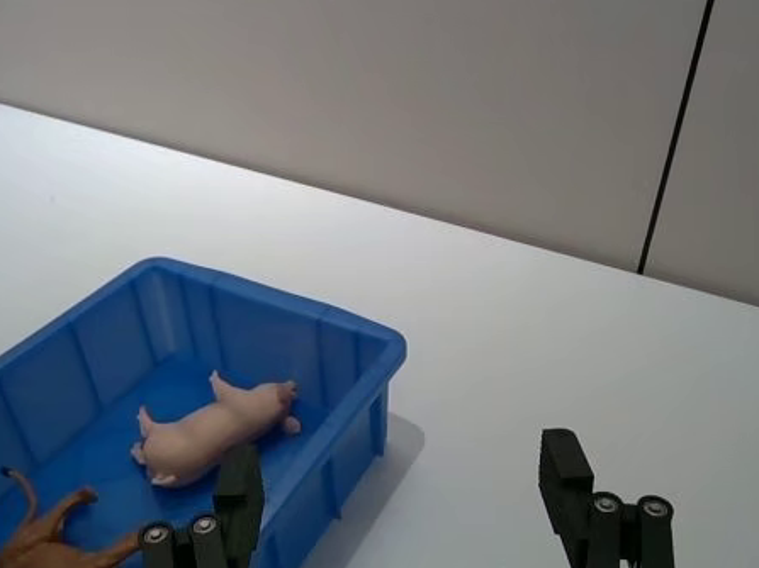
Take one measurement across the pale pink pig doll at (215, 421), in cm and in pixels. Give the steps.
Physical span: about 9.4 cm
Edge pixels: (136, 459), (294, 384)
Apparent span = sqrt((294 - 136)^2 + (459 - 384)^2) = 175 px
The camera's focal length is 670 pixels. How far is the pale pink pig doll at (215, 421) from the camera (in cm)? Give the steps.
Depth = focal length * physical span / apparent span = 670 * 9.4 / 175 = 36.0 cm
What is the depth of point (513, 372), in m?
0.435
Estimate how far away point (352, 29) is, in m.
0.554
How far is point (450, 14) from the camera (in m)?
0.505
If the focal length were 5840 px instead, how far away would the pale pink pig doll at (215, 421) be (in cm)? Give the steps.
Depth = focal length * physical span / apparent span = 5840 * 9.4 / 175 = 313.7 cm
